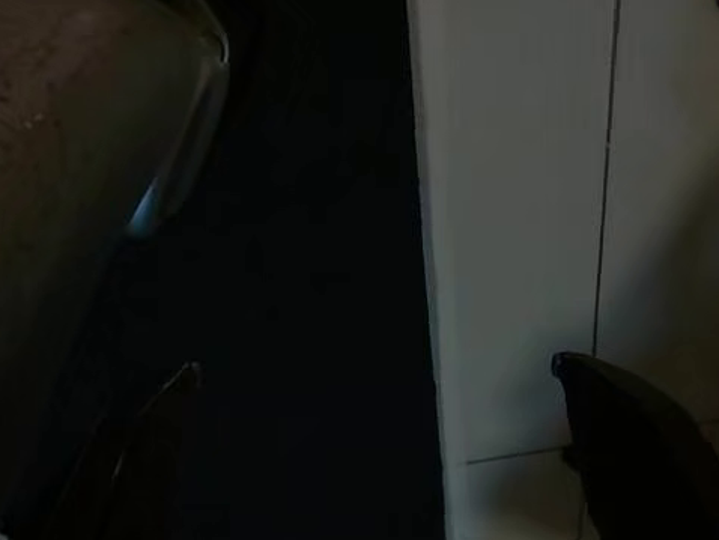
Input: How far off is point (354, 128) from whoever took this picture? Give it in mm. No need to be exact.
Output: 601 millimeters
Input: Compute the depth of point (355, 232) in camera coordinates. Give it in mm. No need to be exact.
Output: 640 millimeters
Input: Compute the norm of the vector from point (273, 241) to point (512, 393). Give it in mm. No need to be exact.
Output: 351 millimeters
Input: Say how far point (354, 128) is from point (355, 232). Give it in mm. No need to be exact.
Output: 107 millimeters
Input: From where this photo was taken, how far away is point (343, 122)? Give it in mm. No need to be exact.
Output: 596 millimeters
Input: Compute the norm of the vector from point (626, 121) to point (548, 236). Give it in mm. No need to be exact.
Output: 142 millimeters
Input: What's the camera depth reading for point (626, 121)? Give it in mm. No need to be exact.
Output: 650 millimeters
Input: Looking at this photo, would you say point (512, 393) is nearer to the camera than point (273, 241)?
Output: nope
